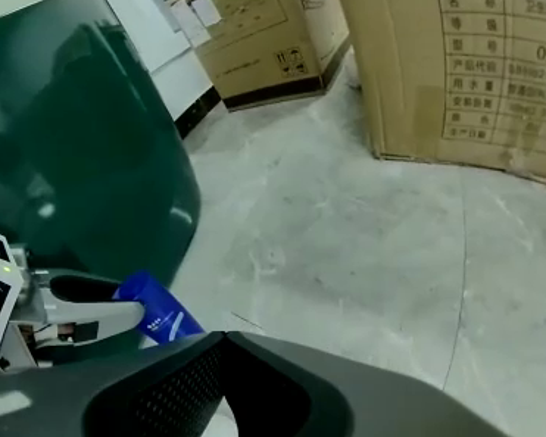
1. In terms of distance from the camera, does the bottle located at x=158, y=308 exceed the spot at x=162, y=152?
no
2. What's the distance from my viewpoint to the spot at x=336, y=80?
roughly 74.7 cm
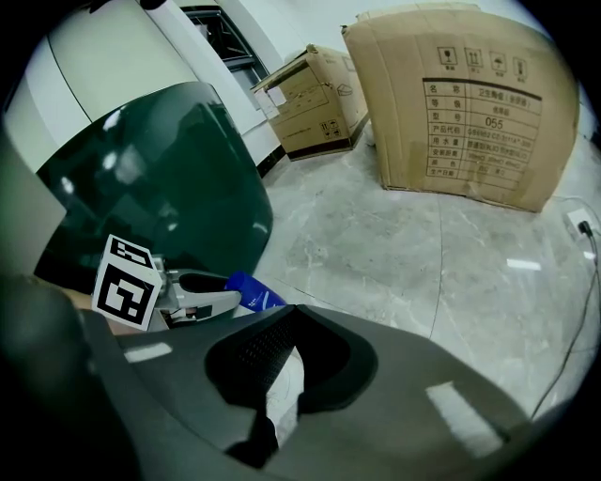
3. In terms of distance from the camera, does the spot at x=418, y=234 exceed the spot at x=383, y=311?
yes
4. What's the distance from my viewpoint to the bottle located at x=253, y=291?
roughly 21.9 cm
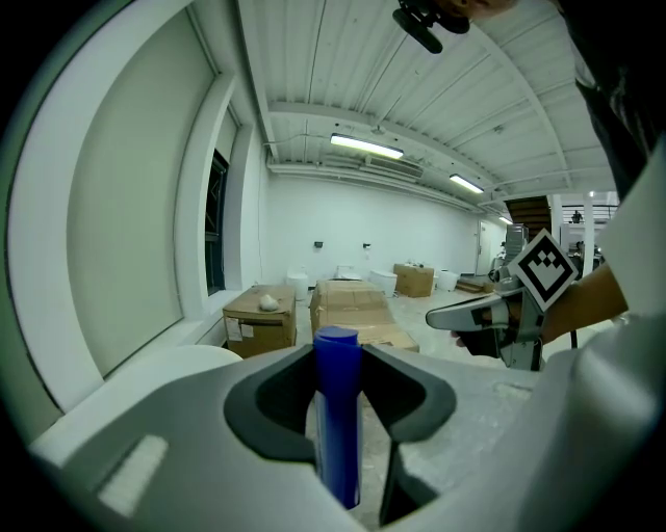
5. In terms of distance from the camera, does the spot at x=281, y=182 exceed the blue bottle located at x=337, y=409?
yes
6. What's the distance from my viewpoint to the spot at x=255, y=300?
roughly 110.5 cm
